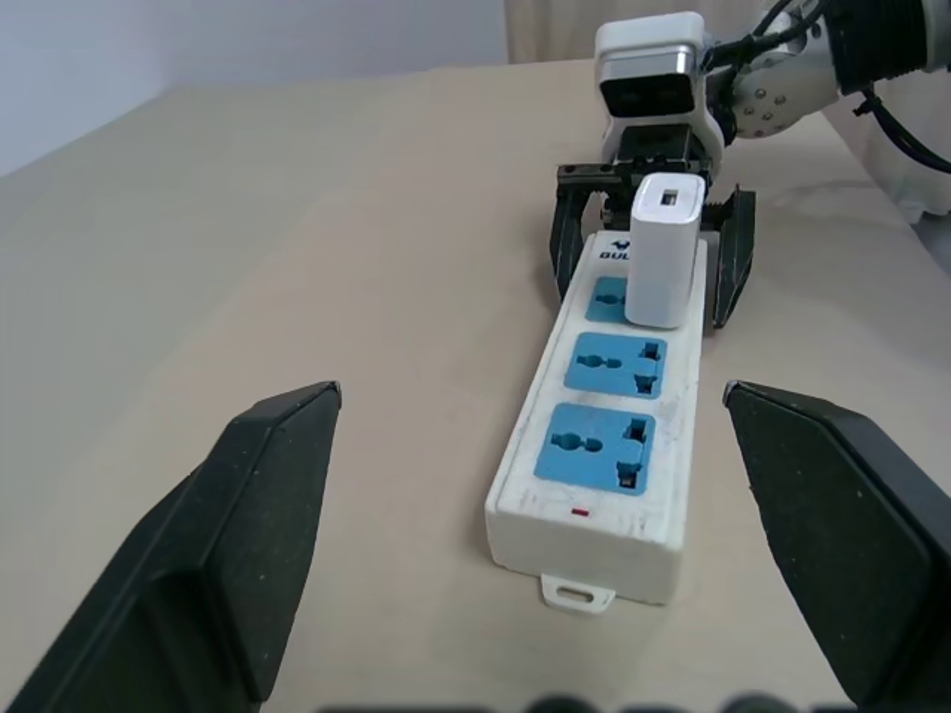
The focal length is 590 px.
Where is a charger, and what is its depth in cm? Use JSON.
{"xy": [666, 245], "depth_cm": 20.9}
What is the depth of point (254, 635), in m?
0.066
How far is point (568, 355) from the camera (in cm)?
22.8
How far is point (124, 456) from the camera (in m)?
0.259
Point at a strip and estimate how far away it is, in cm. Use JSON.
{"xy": [609, 476], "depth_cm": 18.2}
